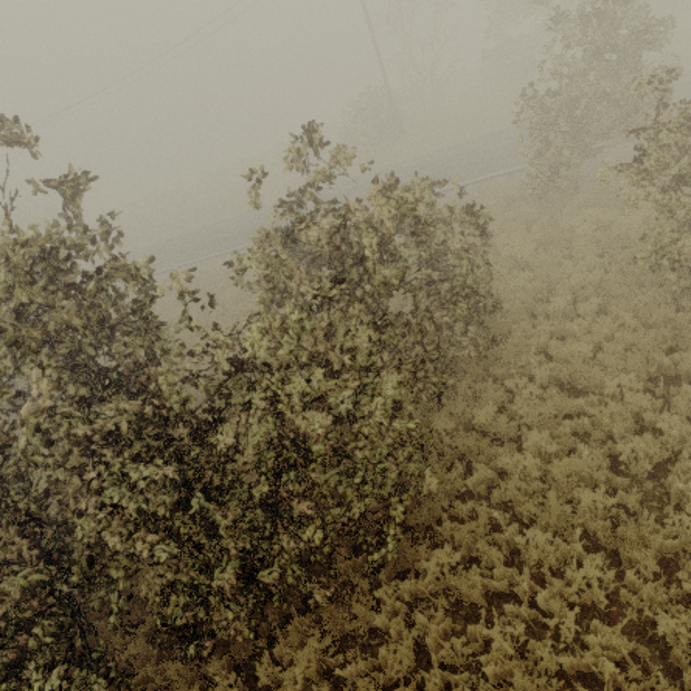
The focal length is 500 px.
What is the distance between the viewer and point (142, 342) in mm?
7469

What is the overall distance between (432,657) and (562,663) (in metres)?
1.52

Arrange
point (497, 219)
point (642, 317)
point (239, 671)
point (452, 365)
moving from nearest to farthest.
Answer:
1. point (239, 671)
2. point (642, 317)
3. point (452, 365)
4. point (497, 219)

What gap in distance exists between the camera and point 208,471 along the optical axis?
674cm

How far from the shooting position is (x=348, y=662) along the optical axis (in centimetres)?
696

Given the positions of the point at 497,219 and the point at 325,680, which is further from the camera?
the point at 497,219

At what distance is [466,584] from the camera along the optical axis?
694 centimetres

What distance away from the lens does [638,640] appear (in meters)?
6.01

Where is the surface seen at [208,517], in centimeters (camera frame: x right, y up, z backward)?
(-192, -240, -691)

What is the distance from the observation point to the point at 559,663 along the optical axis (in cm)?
609

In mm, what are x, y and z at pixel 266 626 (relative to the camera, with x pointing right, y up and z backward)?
(-1230, -4294, -7644)

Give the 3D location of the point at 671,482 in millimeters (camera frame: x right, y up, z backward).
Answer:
(4477, -1875, -7063)

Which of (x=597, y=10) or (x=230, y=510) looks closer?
(x=230, y=510)

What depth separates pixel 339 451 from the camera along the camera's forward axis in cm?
733

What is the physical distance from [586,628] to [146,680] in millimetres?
6454

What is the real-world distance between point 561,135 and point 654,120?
6.76 metres

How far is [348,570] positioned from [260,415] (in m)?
2.90

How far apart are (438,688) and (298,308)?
15.8 feet

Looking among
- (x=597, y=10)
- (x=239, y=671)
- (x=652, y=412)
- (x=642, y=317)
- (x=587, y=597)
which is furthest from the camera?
(x=597, y=10)

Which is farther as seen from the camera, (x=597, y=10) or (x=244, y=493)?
(x=597, y=10)

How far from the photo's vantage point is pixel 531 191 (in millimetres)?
16215

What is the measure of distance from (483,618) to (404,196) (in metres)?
5.85
